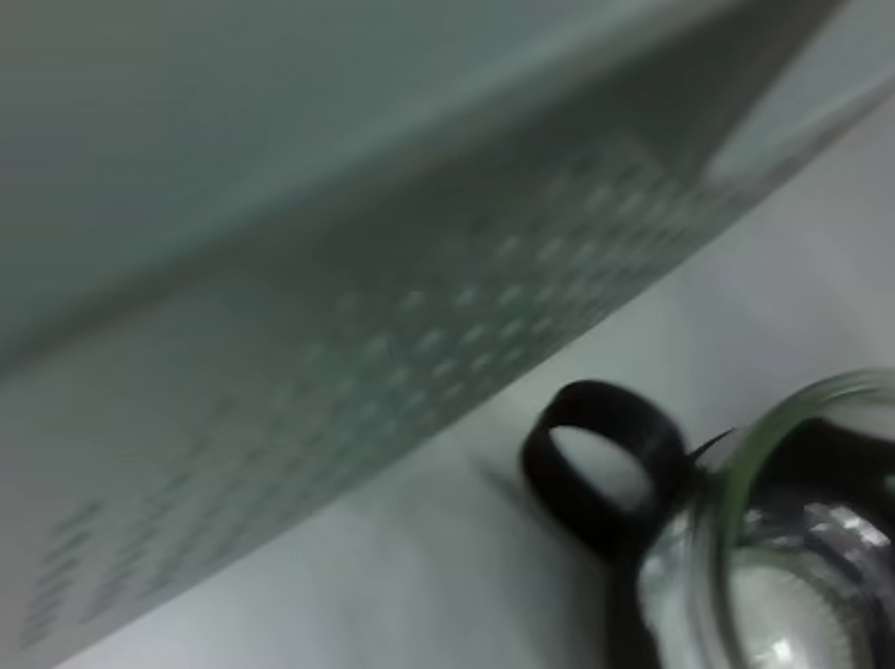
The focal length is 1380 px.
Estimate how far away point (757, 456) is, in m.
0.211
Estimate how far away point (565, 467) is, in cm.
23.7
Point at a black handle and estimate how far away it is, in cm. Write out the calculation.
Location: (602, 410)
Edge pixels: (542, 417), (668, 511)
Size in pixels = sqrt((668 - 542)^2 + (511 - 417)^2) = 157 px
Physical size: about 2.5 cm
Depth = focal length * physical size / size in pixels = 1380 * 2.5 / 157 = 22.0 cm
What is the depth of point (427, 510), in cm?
24.1
